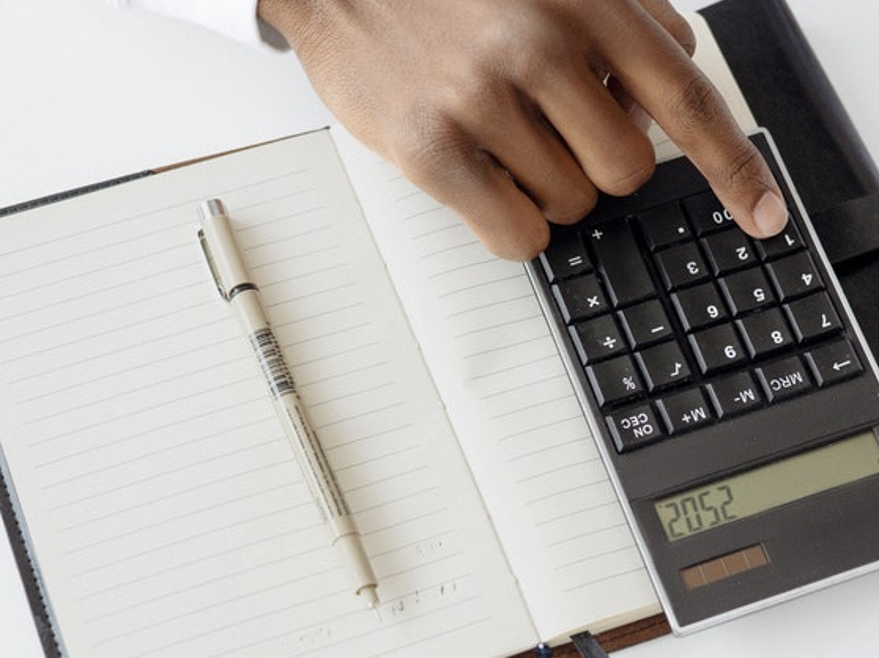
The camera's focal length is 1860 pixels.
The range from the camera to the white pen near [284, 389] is 56.5 cm.
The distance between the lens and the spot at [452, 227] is 58.6 cm.
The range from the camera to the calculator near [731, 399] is 56.2 cm.
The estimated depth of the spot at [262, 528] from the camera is 55.7 cm.
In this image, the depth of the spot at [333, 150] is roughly 59.8 cm.
